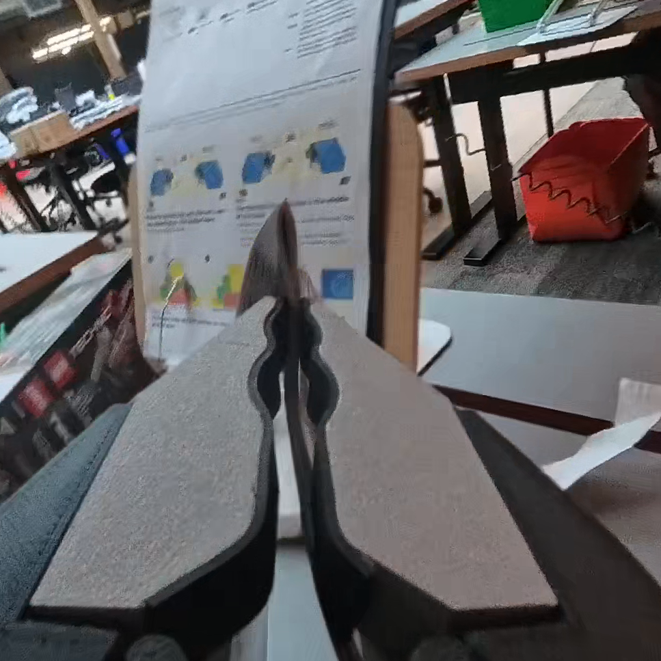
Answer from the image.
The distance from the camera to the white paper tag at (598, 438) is 40.5 cm.
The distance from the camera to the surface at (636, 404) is 41.8 cm.
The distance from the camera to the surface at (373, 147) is 40.0 cm.
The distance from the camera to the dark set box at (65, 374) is 53.3 cm.
